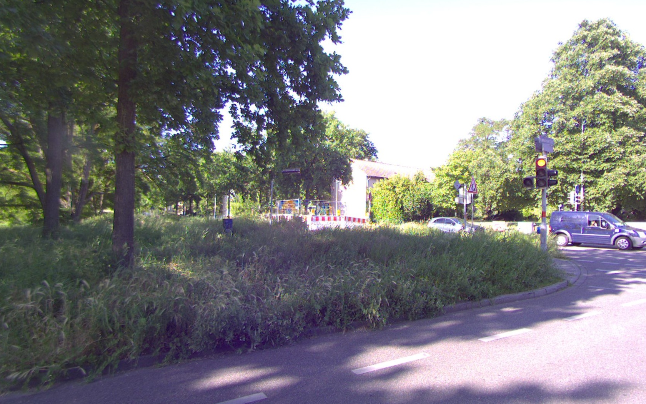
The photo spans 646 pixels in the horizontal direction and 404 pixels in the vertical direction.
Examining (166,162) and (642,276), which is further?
(166,162)

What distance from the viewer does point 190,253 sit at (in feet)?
26.2

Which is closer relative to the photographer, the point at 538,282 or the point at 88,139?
the point at 538,282

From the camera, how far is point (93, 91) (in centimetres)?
538

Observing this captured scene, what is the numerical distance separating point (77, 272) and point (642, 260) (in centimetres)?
1553

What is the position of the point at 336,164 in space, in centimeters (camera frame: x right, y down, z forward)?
(112, -305, 3201)

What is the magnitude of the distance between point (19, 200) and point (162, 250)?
2009 cm

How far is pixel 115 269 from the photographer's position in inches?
209

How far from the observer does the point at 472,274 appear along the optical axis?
6809 mm

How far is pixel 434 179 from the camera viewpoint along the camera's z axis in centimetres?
4184

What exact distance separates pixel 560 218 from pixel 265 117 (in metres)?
18.7

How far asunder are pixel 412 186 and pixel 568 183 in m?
22.3

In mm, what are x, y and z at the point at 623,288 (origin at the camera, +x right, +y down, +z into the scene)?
(6212, 1716, 7797)

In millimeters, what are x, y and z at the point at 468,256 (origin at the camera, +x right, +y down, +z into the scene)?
(2898, 1048, 7550)

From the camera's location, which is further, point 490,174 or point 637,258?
point 490,174

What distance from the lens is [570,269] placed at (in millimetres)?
10585

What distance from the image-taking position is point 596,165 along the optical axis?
2771cm

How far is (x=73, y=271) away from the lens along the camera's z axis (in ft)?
18.4

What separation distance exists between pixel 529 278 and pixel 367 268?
349 centimetres

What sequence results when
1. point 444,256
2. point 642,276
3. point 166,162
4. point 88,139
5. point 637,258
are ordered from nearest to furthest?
point 444,256 → point 642,276 → point 637,258 → point 88,139 → point 166,162

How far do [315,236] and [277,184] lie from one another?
79.5ft

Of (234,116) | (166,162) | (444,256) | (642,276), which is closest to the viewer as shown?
(444,256)

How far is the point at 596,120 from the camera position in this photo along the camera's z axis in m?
30.2
